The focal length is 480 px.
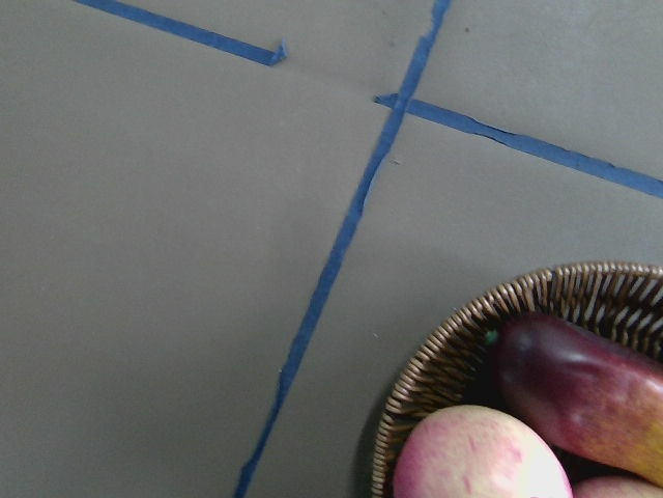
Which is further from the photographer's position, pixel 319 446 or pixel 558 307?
pixel 319 446

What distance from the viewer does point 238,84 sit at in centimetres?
32.9

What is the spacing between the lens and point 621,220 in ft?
0.935

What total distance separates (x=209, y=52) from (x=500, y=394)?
0.942ft

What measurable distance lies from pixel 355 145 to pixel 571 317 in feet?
0.542

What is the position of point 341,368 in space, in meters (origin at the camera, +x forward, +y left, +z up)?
(0.305, -0.005, -0.077)

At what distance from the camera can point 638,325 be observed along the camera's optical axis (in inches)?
10.30

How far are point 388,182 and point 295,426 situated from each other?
168 mm

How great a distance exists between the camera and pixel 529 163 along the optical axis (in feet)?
0.968

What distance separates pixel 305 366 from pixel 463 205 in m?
0.144

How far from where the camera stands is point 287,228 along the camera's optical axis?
0.317 metres

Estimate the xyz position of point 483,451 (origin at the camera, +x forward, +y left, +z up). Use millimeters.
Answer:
(208, -65, -89)

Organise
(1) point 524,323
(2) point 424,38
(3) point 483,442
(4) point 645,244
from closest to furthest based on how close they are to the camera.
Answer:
(3) point 483,442 < (1) point 524,323 < (4) point 645,244 < (2) point 424,38

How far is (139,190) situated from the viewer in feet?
1.101

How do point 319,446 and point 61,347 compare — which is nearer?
point 319,446

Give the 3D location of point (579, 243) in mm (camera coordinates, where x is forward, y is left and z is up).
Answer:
(288, -148, 2)

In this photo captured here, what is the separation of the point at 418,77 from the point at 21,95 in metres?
0.291

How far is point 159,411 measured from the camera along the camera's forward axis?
32.3 centimetres

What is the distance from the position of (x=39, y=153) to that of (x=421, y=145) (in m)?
0.274

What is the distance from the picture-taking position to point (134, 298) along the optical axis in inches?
13.04

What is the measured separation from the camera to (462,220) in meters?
0.299

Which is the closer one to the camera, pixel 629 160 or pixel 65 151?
pixel 629 160

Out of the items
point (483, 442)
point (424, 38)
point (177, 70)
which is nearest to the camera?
point (483, 442)
